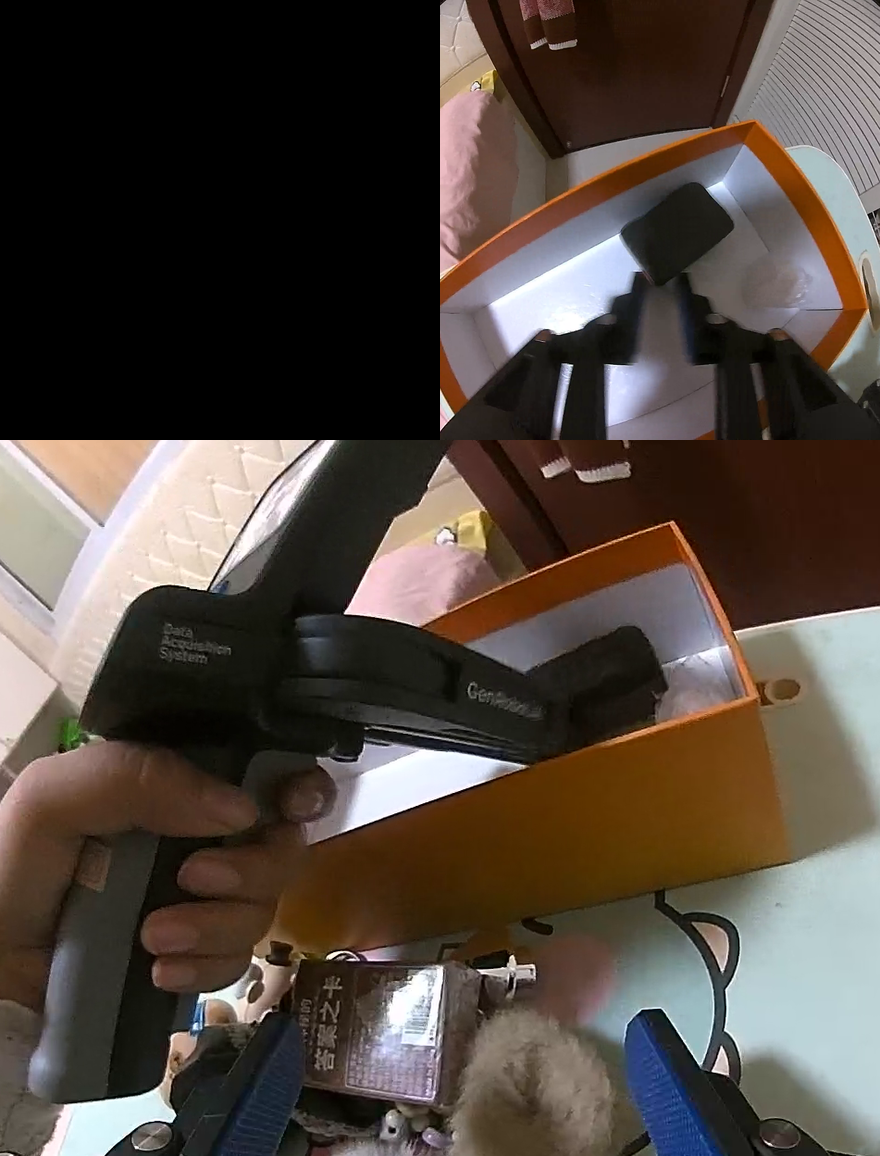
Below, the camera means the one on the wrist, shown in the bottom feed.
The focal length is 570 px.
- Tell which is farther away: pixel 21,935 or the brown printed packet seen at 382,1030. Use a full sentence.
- Comparing how far pixel 21,935 and the brown printed packet seen at 382,1030 are from the camera, the farther is the brown printed packet seen at 382,1030.
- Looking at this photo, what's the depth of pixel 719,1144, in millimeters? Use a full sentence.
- Relative to the camera, pixel 719,1144 sits at a depth of 65 mm.
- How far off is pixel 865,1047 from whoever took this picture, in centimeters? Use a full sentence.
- From the viewpoint of this photo, pixel 865,1047 is 11 cm away.
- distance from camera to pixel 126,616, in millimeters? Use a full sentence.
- In this image, the depth of pixel 126,616 is roughly 98 mm.
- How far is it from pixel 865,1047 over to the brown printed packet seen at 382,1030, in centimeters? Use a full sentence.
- The distance of pixel 865,1047 from the brown printed packet seen at 382,1030 is about 14 cm.
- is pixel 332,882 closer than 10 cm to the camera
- no
